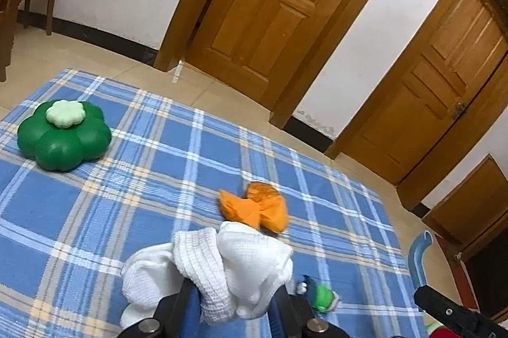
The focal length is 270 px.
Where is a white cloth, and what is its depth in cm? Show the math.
Location: (236, 267)
Opposite edges: (203, 228), (208, 322)
Size in the image = sqrt((208 - 203)^2 + (322 - 228)^2) = 94 px
Actual size ≈ 3.9 cm
Depth = focal length * actual size / size in the image = 270 * 3.9 / 94 = 11.2 cm
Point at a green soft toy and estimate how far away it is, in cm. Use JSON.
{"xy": [66, 133], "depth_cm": 20.0}
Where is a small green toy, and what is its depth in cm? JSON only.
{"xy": [321, 298], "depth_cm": 22.1}
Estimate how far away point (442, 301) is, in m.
0.161
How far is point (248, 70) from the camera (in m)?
1.812
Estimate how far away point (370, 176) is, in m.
2.058
